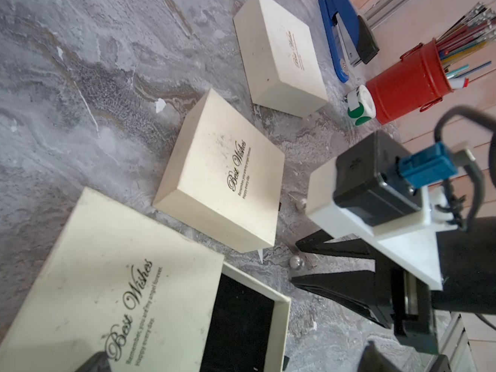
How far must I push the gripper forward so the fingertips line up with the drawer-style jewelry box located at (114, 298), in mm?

17mm

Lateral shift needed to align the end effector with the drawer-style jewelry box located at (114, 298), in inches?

left by 2.0in

